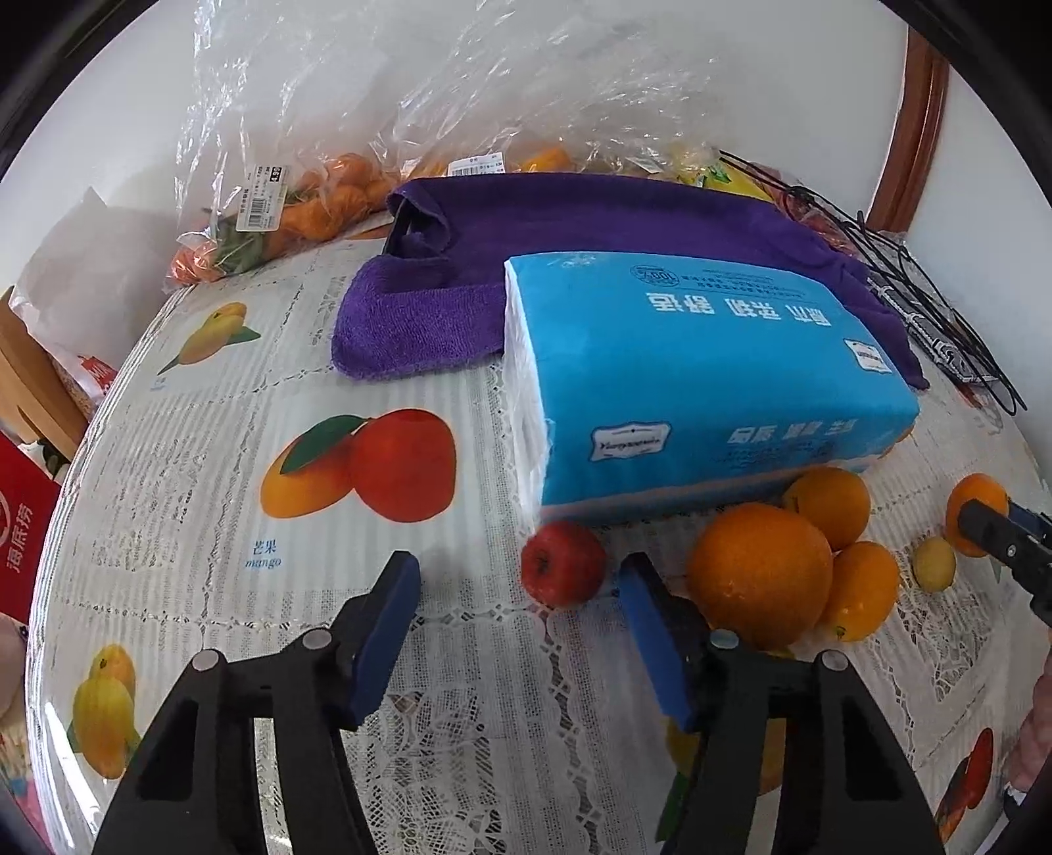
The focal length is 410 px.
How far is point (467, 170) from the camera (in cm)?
28.7
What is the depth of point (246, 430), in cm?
15.9
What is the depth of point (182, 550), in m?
0.122
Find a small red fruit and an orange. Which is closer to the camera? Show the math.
Small red fruit: at (564, 559), depth ~ 10.9 cm
Orange: at (761, 565), depth ~ 8.7 cm
Compare the depths: 8.7 < 10.9
Closer: orange
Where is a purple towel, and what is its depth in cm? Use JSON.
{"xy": [421, 307], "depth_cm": 15.2}
